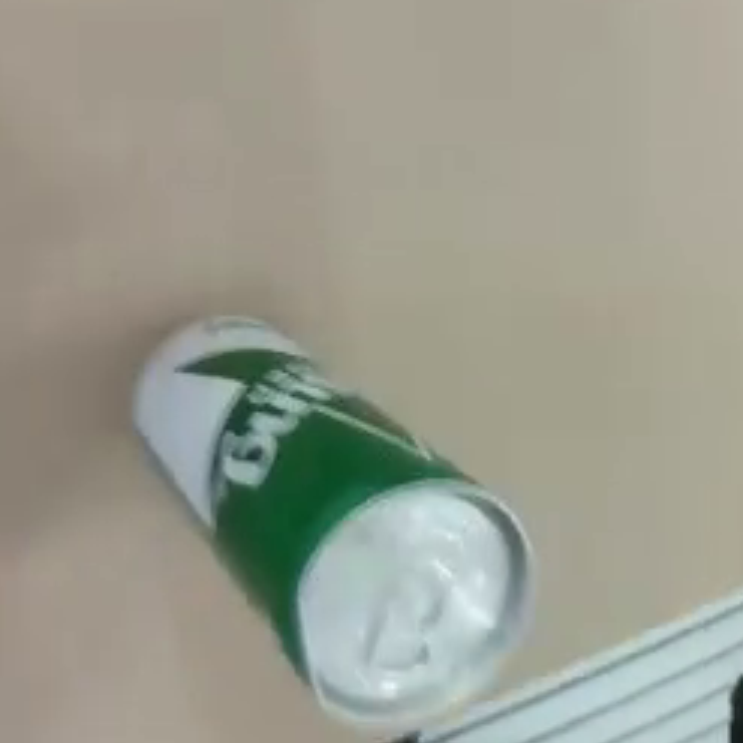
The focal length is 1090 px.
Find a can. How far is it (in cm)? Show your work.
Pixel: (386, 570)
Opposite edges: (235, 574), (428, 445)
Apparent span = sqrt((428 - 235)^2 + (574 - 445)^2) = 232 px
Actual span ≈ 4.7 cm
Distance = focal length * actual span / apparent span = 1090 * 4.7 / 232 = 22.1 cm
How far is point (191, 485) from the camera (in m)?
0.25
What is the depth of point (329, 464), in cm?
20.9
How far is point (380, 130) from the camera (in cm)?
31.3
